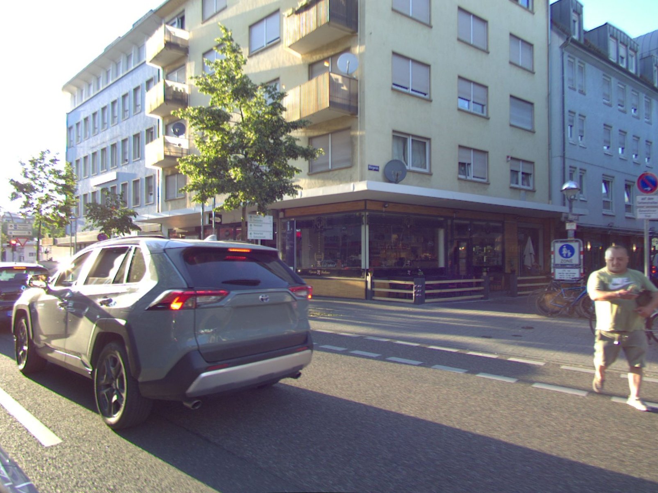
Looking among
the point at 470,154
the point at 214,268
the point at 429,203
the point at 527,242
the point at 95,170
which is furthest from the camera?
the point at 95,170

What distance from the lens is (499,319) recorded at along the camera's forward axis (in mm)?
10973

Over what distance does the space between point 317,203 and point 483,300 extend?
7.25 meters

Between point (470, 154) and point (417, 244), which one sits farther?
point (417, 244)

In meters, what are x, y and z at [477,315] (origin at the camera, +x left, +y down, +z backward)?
(-4.13, 1.87, -11.59)

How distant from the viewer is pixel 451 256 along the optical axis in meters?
17.9

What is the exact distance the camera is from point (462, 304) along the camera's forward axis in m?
14.3

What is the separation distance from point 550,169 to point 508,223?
4894 mm

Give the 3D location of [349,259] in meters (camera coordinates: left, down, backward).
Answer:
(-0.91, 0.54, -18.13)

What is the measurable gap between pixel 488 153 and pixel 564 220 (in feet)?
21.2

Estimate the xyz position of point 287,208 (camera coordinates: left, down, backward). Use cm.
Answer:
(178, -160, -1743)

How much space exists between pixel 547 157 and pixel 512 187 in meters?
3.84

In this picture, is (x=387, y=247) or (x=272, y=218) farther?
(x=387, y=247)

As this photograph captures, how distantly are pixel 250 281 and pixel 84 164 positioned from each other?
119 ft

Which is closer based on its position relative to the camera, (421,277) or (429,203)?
(421,277)

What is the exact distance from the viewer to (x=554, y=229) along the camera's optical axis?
73.3ft

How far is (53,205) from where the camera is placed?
2714 cm

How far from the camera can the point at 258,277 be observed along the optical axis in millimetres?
3548

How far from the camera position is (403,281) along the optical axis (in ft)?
46.2

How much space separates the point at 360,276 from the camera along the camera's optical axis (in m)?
15.3

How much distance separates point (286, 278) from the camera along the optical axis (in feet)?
12.8

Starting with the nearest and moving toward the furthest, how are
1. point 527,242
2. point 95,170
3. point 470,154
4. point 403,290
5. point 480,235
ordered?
1. point 403,290
2. point 470,154
3. point 480,235
4. point 527,242
5. point 95,170

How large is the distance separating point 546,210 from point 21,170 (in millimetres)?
31434
